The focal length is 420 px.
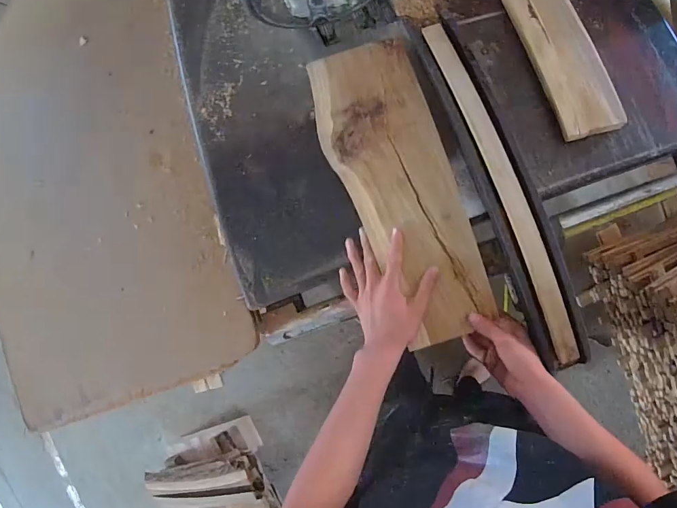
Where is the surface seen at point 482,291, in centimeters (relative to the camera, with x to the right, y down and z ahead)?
(20.0, 5.0, 55.6)

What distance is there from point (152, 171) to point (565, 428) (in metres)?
0.787

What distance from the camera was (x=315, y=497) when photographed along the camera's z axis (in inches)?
16.58

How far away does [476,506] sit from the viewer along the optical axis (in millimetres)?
294

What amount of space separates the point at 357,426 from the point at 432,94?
0.474 metres

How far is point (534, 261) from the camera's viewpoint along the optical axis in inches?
19.95

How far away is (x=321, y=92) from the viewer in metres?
0.615

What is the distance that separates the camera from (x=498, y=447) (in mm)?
380

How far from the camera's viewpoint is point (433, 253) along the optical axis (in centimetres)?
57.0

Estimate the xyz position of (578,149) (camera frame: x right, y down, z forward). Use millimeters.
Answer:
(368, -172, 562)

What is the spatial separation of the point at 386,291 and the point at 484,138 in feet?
0.823

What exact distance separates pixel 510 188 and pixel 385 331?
10.08 inches

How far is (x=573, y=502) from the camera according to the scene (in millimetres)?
259

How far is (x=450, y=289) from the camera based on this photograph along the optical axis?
1.853 ft

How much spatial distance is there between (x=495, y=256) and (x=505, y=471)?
1.046 ft

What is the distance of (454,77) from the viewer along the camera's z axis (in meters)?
0.546

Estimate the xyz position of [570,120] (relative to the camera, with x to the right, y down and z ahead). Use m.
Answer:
(0.335, -0.206, 0.529)

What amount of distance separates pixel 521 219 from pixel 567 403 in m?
0.247
